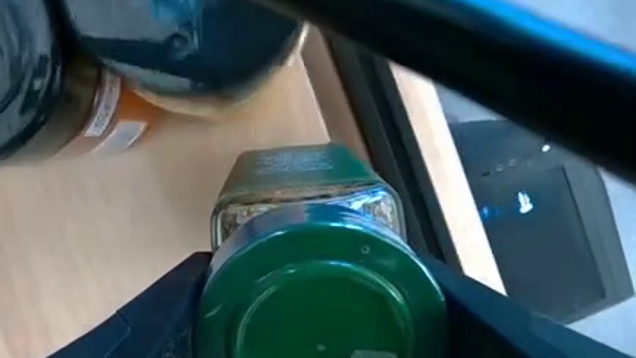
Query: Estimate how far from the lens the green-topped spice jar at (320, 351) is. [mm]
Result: Roughly 74 millimeters
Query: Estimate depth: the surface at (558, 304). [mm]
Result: Roughly 605 millimeters
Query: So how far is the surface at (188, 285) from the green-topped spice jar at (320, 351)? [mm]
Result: Roughly 26 millimeters
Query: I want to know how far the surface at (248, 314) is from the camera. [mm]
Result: Roughly 72 millimeters
